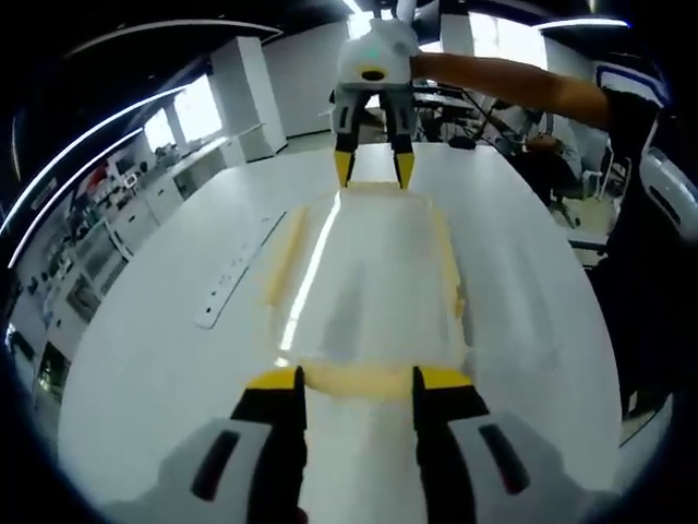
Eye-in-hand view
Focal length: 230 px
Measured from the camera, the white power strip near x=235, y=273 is 0.35 metres away.
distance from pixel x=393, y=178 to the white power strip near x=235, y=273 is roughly 0.38 metres
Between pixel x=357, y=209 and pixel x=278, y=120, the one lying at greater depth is pixel x=278, y=120.
